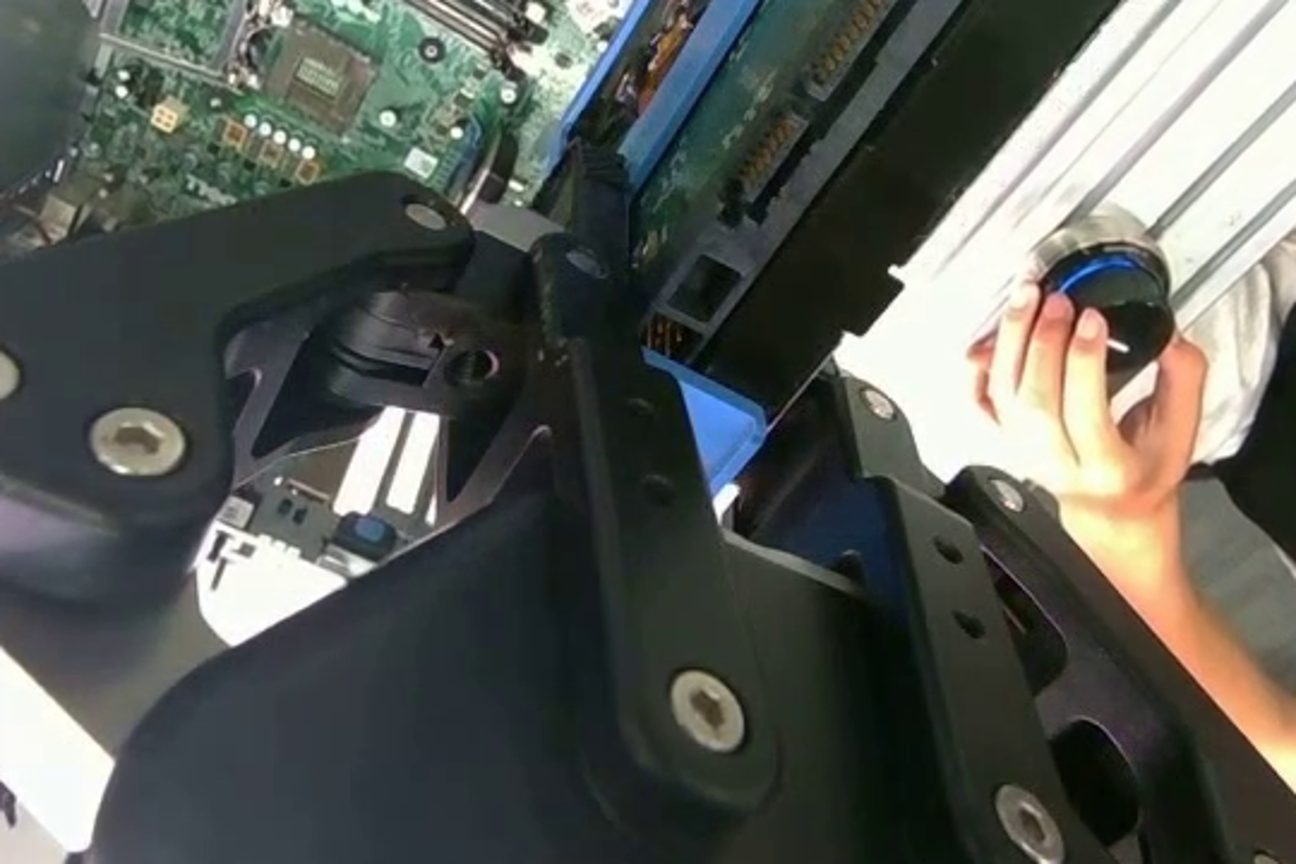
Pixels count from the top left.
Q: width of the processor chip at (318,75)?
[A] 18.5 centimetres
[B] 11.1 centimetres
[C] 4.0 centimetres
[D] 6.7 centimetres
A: [C] 4.0 centimetres
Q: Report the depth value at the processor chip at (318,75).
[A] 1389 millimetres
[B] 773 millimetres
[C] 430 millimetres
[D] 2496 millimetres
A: [C] 430 millimetres
